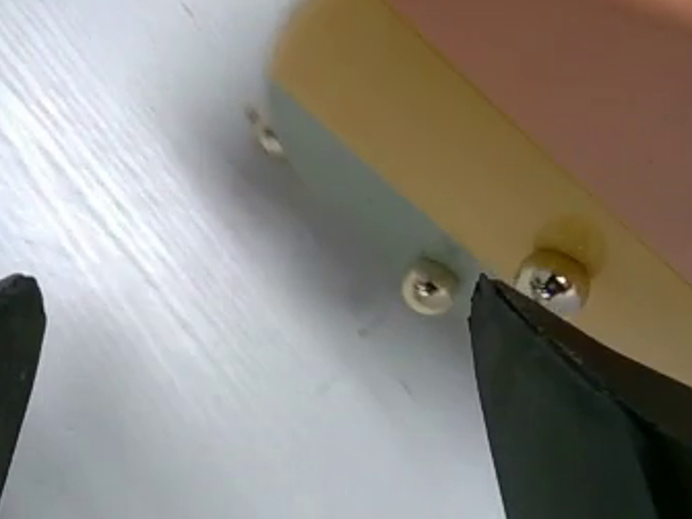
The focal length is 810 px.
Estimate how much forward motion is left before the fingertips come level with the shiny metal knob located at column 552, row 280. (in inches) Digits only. 2.1
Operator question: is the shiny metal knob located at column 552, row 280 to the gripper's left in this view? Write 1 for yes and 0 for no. 0
